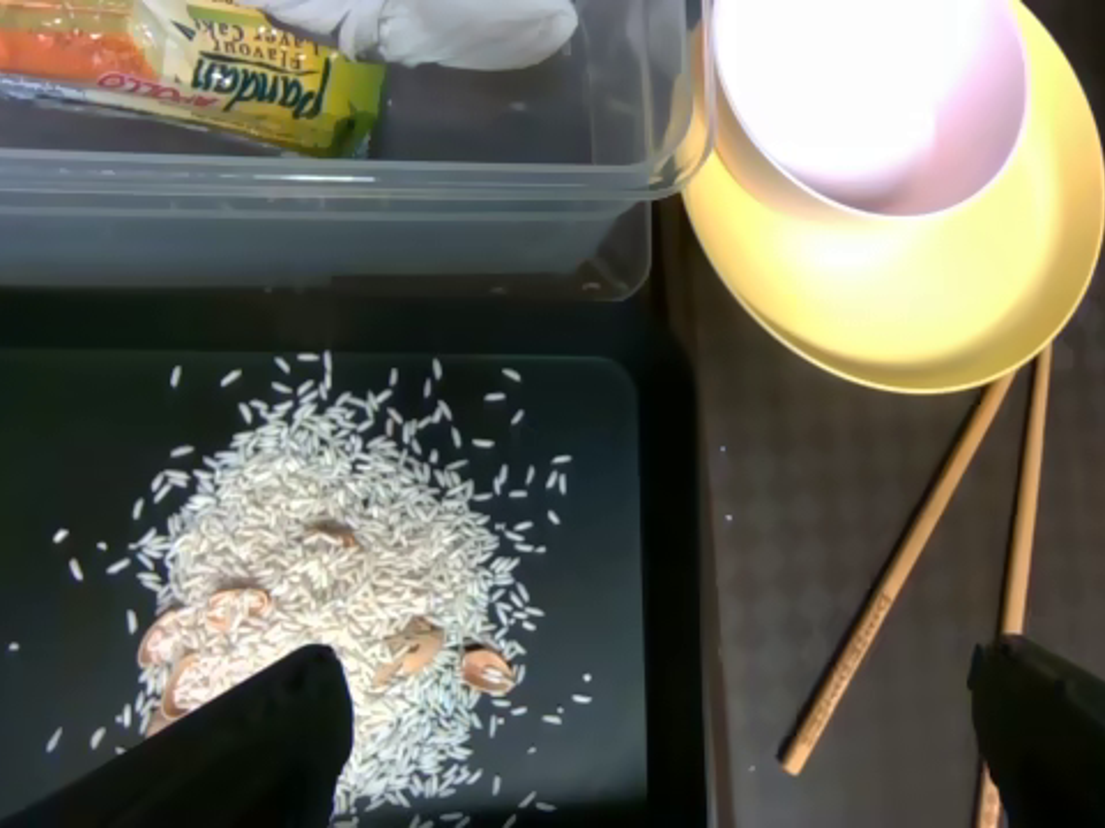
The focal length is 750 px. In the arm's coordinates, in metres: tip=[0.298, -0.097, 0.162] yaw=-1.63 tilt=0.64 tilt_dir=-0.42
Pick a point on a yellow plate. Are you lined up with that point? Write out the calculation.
Yellow plate: at (924, 300)
Going straight down, the gripper lands at: (526, 575)
Error right in the image ≈ 0.152 m
Error up in the image ≈ 0.108 m
Image right, in the arm's axes = (cos(yaw), sin(yaw)) = (cos(-1.63), sin(-1.63)) = (-0.059, -0.998)
Image up, in the arm's axes = (-sin(yaw), cos(yaw)) = (0.998, -0.059)
Move = error right × image right + error up × image up = 0.152 × (-0.059, -0.998) + 0.108 × (0.998, -0.059) = (0.099, -0.158) m
New position = tip + move = (0.298, -0.097) + (0.099, -0.158) = (0.397, -0.255) m
Distance to move = √(0.099² + (-0.158)²) = 0.186 m
Lined up (within 0.02 m)? 0.186 ≥ 0.02, so no
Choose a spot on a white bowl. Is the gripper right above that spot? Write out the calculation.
White bowl: at (869, 83)
Going straight down, the gripper lands at: (526, 575)
Error right in the image ≈ 0.132 m
Error up in the image ≈ 0.198 m
Image right, in the arm's axes = (cos(yaw), sin(yaw)) = (cos(-1.63), sin(-1.63)) = (-0.059, -0.998)
Image up, in the arm's axes = (-sin(yaw), cos(yaw)) = (0.998, -0.059)
Move = error right × image right + error up × image up = 0.132 × (-0.059, -0.998) + 0.198 × (0.998, -0.059) = (0.190, -0.143) m
New position = tip + move = (0.298, -0.097) + (0.190, -0.143) = (0.488, -0.240) m
Distance to move = √(0.190² + (-0.143)²) = 0.238 m
Lined up (within 0.02 m)? 0.238 ≥ 0.02, so no
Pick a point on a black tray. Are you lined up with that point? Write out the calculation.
Black tray: at (28, 461)
Going straight down, the gripper lands at: (526, 575)
Error right in the image ≈ -0.151 m
Error up in the image ≈ 0.035 m
Image right, in the arm's axes = (cos(yaw), sin(yaw)) = (cos(-1.63), sin(-1.63)) = (-0.059, -0.998)
Image up, in the arm's axes = (-sin(yaw), cos(yaw)) = (0.998, -0.059)
Move = error right × image right + error up × image up = -0.151 × (-0.059, -0.998) + 0.035 × (0.998, -0.059) = (0.044, 0.149) m
New position = tip + move = (0.298, -0.097) + (0.044, 0.149) = (0.342, 0.052) m
Distance to move = √(0.044² + 0.149²) = 0.155 m
Lined up (within 0.02 m)? 0.155 ≥ 0.02, so no
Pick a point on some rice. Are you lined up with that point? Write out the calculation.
Rice: at (203, 656)
Going straight down, the gripper lands at: (526, 575)
Error right in the image ≈ -0.098 m
Error up in the image ≈ -0.024 m
Image right, in the arm's axes = (cos(yaw), sin(yaw)) = (cos(-1.63), sin(-1.63)) = (-0.059, -0.998)
Image up, in the arm's axes = (-sin(yaw), cos(yaw)) = (0.998, -0.059)
Move = error right × image right + error up × image up = -0.098 × (-0.059, -0.998) + (-0.024) × (0.998, -0.059) = (-0.018, 0.099) m
New position = tip + move = (0.298, -0.097) + (-0.018, 0.099) = (0.280, 0.002) m
Distance to move = √((-0.018)² + 0.099²) = 0.101 m
Lined up (within 0.02 m)? 0.101 ≥ 0.02, so no
